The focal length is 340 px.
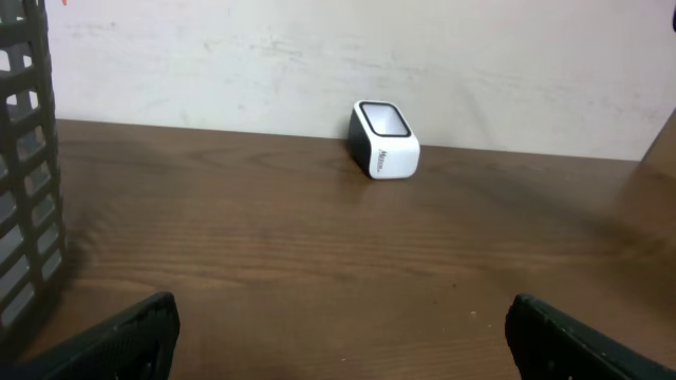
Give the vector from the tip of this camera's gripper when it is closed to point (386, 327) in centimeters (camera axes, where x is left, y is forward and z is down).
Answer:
(-4.1, 20.8, 8.8)

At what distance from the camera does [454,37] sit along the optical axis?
59.5cm

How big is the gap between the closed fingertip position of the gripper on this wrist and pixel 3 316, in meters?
0.217

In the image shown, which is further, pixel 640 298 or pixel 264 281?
pixel 640 298

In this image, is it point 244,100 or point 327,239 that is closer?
point 327,239

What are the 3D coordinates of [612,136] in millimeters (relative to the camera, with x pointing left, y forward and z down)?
(-643, 803, -128)

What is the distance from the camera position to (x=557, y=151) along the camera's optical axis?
2.589 ft

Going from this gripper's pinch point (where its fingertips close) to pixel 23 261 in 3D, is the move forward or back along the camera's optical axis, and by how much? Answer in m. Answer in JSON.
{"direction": "forward", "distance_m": 0.109}

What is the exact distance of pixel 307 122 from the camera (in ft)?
2.031

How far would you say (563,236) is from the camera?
491 millimetres

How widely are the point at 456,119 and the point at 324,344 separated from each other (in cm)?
54.5

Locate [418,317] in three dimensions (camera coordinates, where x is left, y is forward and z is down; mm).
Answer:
(-73, 320, 118)

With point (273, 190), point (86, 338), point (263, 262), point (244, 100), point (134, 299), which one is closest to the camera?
point (86, 338)

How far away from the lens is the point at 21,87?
17.6 centimetres

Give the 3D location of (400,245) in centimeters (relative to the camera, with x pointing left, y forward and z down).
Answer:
(-7.2, 40.8, 6.5)

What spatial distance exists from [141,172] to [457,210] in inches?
17.19

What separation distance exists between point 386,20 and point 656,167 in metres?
0.794

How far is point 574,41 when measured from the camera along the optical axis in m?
0.650

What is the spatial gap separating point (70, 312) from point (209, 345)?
111mm

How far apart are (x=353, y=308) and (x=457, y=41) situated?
0.508m

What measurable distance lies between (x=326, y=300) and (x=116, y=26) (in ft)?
1.576

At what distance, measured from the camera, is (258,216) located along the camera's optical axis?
0.405m

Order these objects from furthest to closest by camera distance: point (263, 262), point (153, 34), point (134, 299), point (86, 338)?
point (153, 34)
point (263, 262)
point (134, 299)
point (86, 338)

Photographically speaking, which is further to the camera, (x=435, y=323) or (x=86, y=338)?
(x=435, y=323)

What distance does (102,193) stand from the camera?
1.275 feet

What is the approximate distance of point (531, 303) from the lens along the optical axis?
3.35 inches

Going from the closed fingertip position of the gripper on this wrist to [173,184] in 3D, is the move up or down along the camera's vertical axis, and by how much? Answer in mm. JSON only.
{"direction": "up", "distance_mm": 42}
